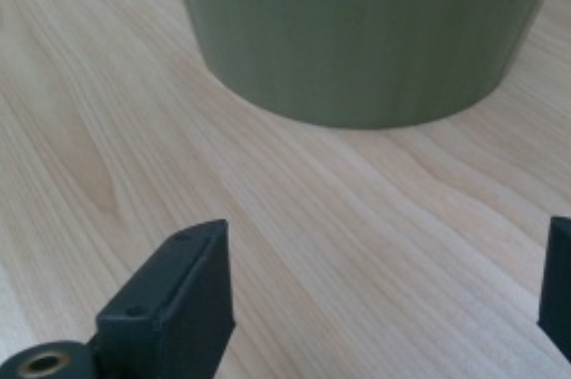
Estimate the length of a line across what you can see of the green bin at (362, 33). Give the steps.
True size ≈ 13.7 cm
Opposite edges: (195, 33), (524, 33)
Apparent size = 524 - 195 = 329 px
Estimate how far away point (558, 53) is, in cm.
24.6
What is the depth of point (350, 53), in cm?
17.7
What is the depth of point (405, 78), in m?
0.19
